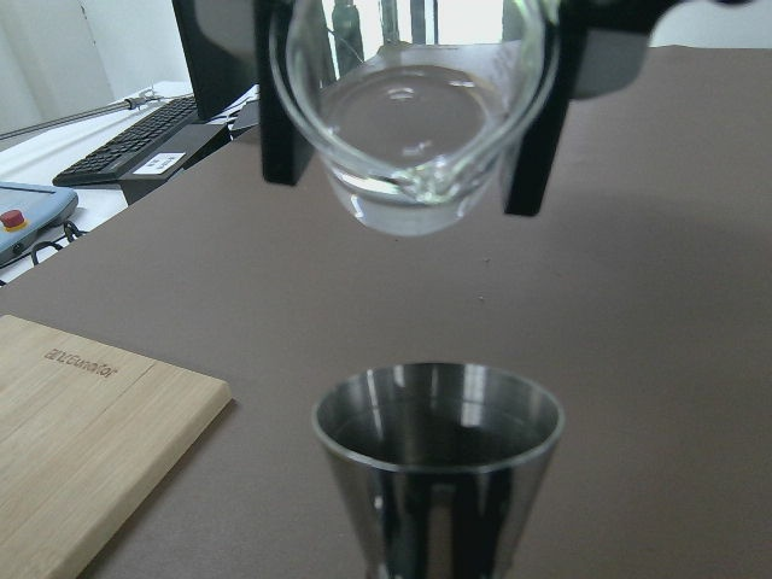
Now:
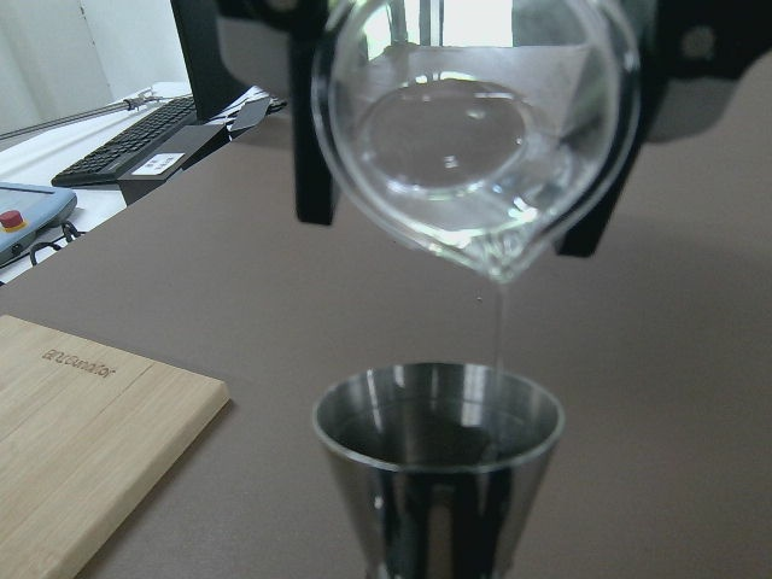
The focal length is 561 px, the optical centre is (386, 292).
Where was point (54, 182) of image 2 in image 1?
[56, 182]
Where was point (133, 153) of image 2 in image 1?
[134, 153]
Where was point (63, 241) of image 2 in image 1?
[64, 241]
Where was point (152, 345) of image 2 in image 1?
[154, 345]
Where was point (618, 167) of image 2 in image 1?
moved
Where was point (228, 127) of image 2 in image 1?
[229, 126]
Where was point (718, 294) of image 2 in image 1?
[720, 294]
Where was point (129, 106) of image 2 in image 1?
[130, 106]
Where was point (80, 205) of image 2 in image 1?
[81, 205]
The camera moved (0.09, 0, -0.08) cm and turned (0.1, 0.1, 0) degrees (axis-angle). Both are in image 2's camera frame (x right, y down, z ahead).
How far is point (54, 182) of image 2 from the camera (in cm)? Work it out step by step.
Match in image 1: (56, 182)
Lens distortion: small
Without the rotation = (56, 182) rotated by (-0.1, -0.1, 0) degrees = (55, 183)
Parallax in x = 55 − 54 = 1 px, too small to triangulate
Estimated depth ≈ 98.1 cm
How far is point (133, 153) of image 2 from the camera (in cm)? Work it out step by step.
Match in image 1: (134, 153)
Lens distortion: small
Without the rotation = (134, 153) rotated by (-0.1, -0.1, 0) degrees = (133, 154)
Parallax in y = 154 − 153 = 1 px, too small to triangulate
Estimated depth ≈ 102.9 cm
